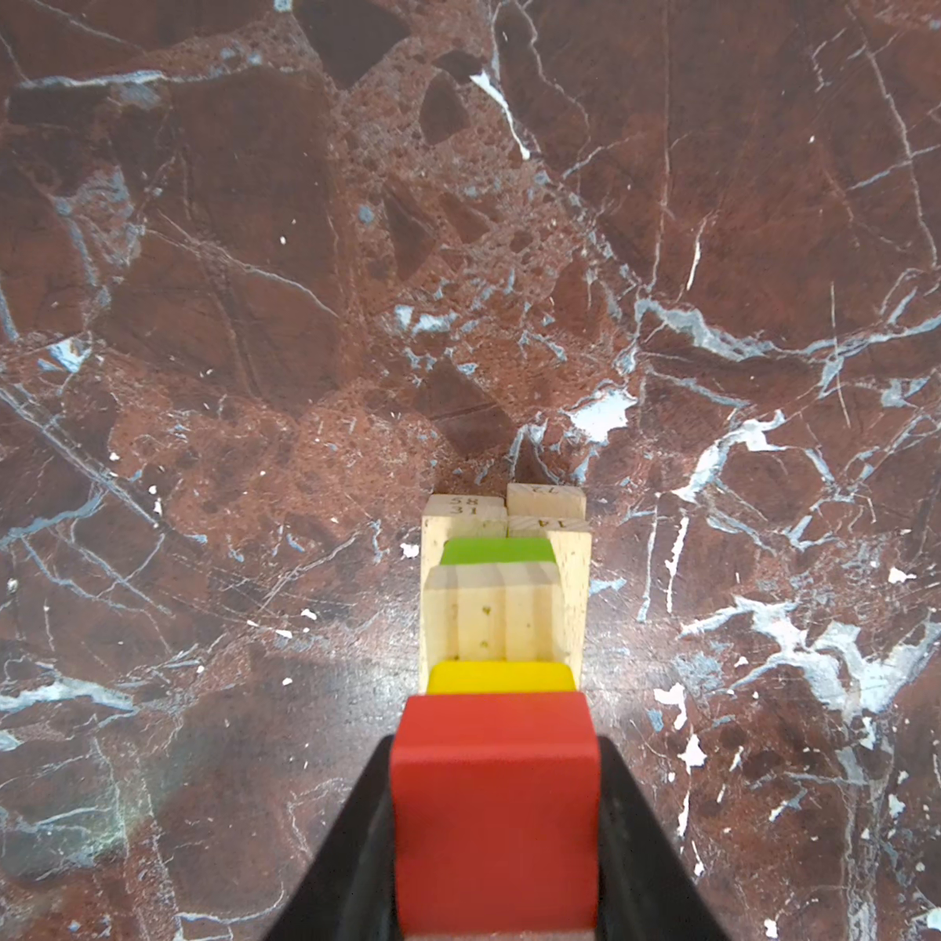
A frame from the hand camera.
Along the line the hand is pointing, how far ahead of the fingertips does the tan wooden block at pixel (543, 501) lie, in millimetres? 83 millimetres in the pointing direction.
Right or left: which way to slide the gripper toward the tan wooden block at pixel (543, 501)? Should be right.
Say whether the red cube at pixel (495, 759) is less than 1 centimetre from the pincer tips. No
